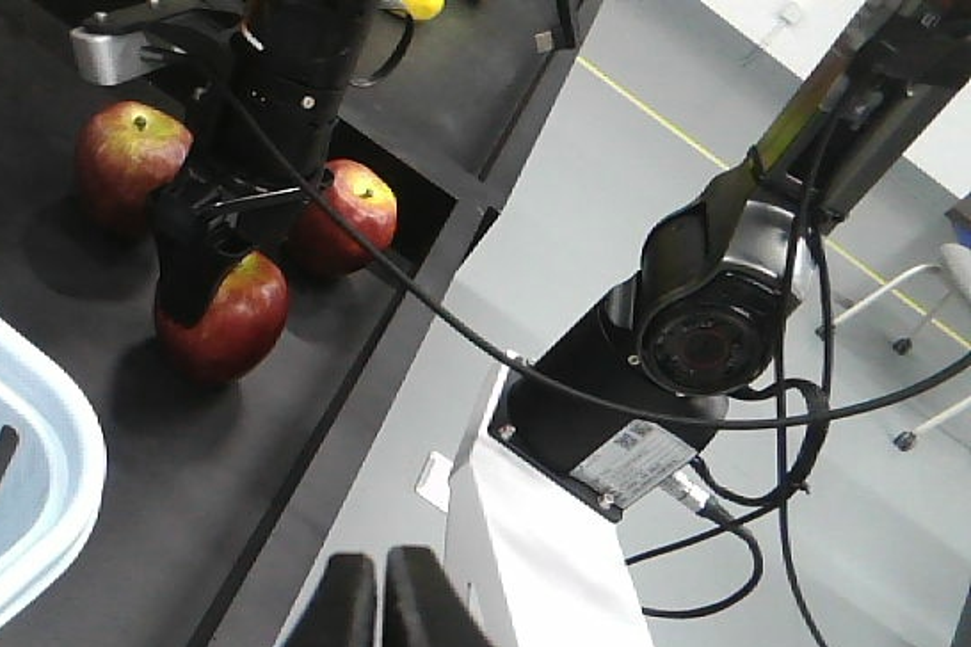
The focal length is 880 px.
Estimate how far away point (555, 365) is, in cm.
48.4
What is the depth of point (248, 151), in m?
0.421
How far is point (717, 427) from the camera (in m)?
0.439
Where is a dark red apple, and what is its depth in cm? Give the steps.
Position in the image: (130, 150)
Edge pixels: (94, 220), (151, 107)
Size in the image = sqrt((151 - 94)**2 + (220 - 107)**2) = 127 px
Real size ~ 7.6 cm
Depth = focal length * real size / size in the image = 880 * 7.6 / 127 = 52.7 cm
